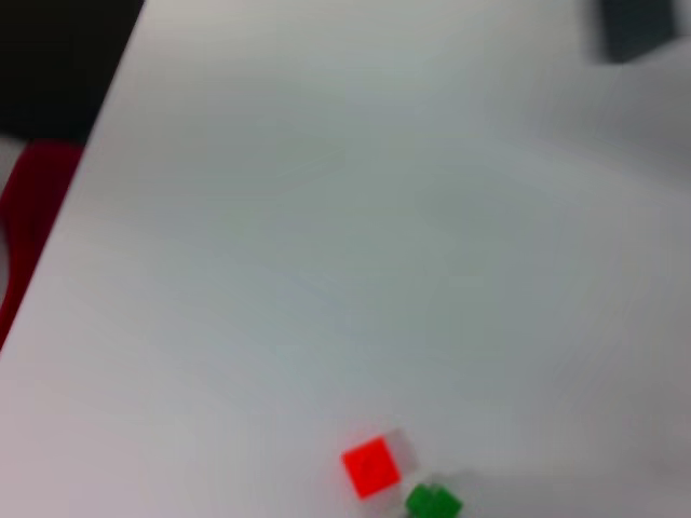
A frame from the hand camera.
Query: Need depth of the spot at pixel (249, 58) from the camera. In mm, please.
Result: 261 mm
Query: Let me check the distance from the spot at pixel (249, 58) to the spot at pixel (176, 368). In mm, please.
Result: 124 mm
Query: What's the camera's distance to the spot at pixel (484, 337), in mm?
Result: 237 mm
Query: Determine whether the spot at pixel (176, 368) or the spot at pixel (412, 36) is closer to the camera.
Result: The spot at pixel (176, 368)
